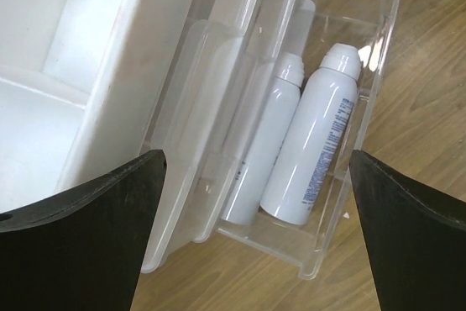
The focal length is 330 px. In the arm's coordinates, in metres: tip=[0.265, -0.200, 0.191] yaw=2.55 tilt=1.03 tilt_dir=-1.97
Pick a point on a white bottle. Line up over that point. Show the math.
White bottle: pixel (329, 97)
Spot straight below the gripper: (308, 157)
Error right in the picture ≈ 0.018 m
Error up in the picture ≈ 0.048 m
Picture right, in the arm's axes = (cos(yaw), sin(yaw)) = (cos(2.55), sin(2.55)) = (-0.830, 0.558)
Picture up, in the arm's axes = (-sin(yaw), cos(yaw)) = (-0.558, -0.830)
Move = error right · picture right + error up · picture up = 0.018 · (-0.830, 0.558) + 0.048 · (-0.558, -0.830) = (-0.042, -0.030) m
Target = tip + move = (0.265, -0.200) + (-0.042, -0.030) = (0.223, -0.230) m
Length of the move = √((-0.042)² + (-0.030)²) = 0.052 m
Lined up before moving (within 0.02 m)? 0.052 ≥ 0.02, so no
